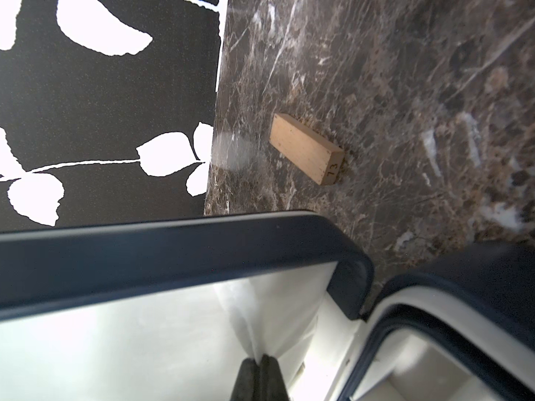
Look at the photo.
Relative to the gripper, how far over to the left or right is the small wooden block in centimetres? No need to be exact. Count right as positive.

4

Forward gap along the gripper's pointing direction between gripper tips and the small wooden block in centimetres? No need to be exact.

13

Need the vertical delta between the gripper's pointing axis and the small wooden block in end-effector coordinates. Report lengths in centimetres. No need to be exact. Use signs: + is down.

-5

